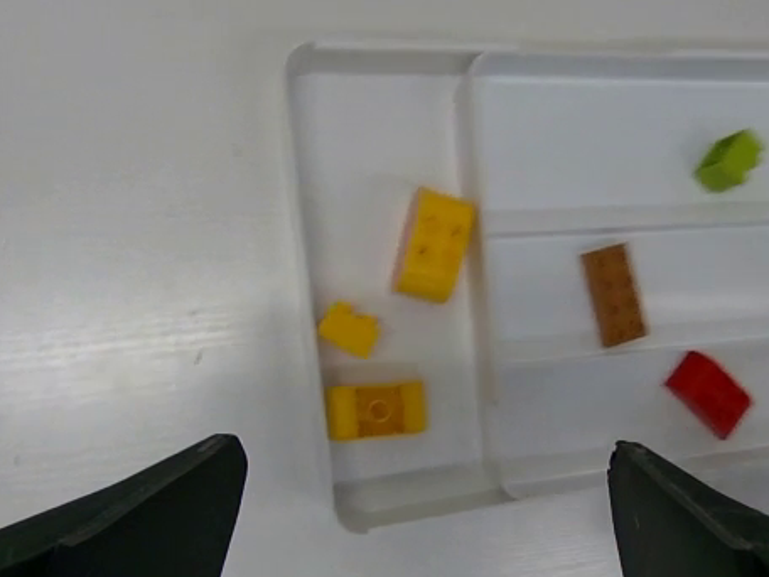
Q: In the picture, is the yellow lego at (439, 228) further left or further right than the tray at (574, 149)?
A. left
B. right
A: A
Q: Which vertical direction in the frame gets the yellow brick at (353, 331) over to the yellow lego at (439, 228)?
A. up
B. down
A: A
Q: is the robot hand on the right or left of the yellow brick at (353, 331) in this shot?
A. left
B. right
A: B
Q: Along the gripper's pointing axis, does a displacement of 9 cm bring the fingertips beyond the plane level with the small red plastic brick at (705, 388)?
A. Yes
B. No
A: B
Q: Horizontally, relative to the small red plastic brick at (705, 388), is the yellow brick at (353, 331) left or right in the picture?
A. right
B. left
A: B
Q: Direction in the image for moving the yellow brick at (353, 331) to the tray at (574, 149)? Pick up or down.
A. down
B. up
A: B
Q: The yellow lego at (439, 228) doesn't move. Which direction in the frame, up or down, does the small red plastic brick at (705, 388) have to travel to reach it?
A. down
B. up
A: B
